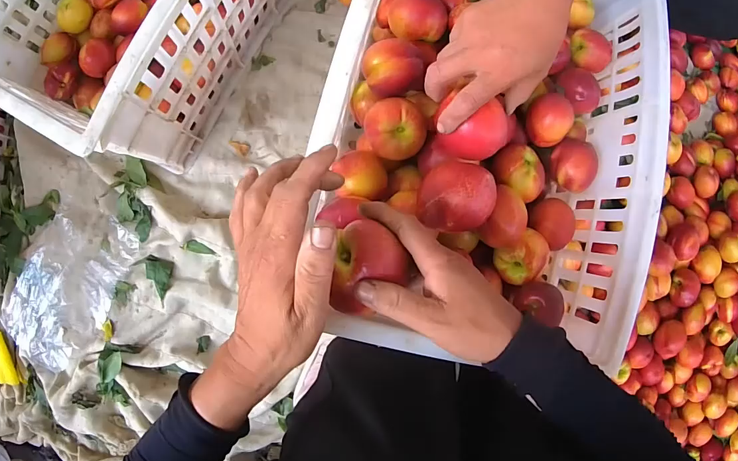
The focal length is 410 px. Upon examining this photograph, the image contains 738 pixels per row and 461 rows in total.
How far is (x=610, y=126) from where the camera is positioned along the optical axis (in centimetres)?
43.9

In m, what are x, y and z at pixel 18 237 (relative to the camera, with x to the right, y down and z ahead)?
(-0.603, 0.011, 0.508)

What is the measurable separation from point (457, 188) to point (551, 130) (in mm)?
181

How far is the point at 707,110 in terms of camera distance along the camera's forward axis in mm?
690

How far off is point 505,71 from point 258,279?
249 mm

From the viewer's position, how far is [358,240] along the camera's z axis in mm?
290

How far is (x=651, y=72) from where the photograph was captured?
1.194 feet

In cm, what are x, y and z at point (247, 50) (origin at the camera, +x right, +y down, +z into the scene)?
(-18.7, -28.0, 56.8)

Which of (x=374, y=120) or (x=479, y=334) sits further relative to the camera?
(x=374, y=120)

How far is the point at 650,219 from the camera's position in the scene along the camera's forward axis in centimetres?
34.8

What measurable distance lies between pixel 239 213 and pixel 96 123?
0.158 meters

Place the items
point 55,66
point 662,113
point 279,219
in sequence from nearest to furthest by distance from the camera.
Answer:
1. point 279,219
2. point 662,113
3. point 55,66

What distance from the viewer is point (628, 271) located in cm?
36.0

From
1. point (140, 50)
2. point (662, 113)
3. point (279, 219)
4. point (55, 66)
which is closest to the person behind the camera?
point (279, 219)

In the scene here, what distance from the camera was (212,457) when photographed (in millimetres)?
265

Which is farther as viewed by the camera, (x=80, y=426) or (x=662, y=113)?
(x=80, y=426)

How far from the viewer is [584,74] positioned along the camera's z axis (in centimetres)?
44.1

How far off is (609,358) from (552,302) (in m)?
0.093

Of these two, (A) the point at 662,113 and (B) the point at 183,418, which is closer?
(B) the point at 183,418

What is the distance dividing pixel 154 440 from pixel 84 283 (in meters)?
0.445

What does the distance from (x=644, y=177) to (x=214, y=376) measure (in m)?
0.446

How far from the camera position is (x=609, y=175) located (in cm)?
42.8

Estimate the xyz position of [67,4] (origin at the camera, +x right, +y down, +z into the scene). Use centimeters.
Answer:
(-44.4, -34.0, 41.1)
